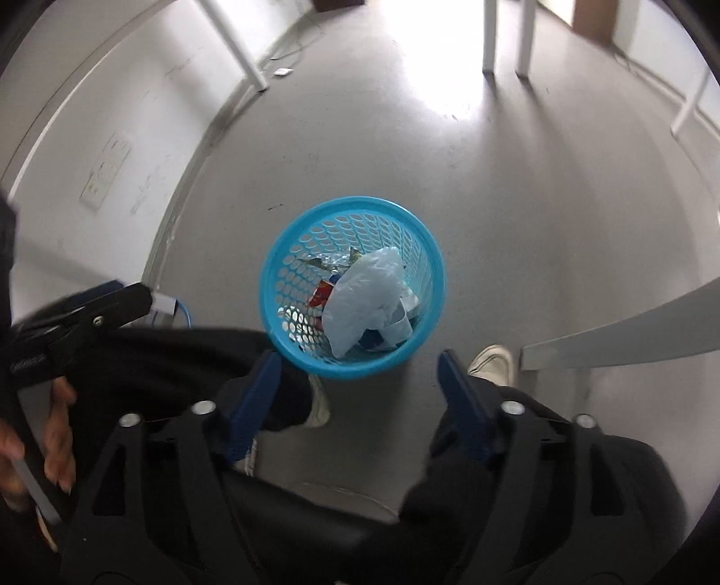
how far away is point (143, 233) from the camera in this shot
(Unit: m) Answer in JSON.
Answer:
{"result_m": 0.701}
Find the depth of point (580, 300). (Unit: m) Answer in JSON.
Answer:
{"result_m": 0.474}
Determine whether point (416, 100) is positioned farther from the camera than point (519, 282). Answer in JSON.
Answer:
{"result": true}
